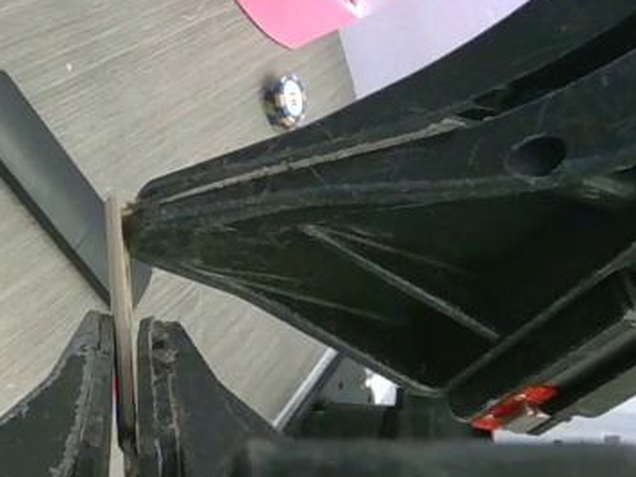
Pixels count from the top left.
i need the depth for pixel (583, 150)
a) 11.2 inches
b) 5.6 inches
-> b
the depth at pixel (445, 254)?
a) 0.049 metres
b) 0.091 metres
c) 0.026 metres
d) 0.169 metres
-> d
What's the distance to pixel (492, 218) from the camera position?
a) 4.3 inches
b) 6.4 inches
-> b
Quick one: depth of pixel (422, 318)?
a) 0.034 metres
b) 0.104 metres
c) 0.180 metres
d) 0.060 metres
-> c
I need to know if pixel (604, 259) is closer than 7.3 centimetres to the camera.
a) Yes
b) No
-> b
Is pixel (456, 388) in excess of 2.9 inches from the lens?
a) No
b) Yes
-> b
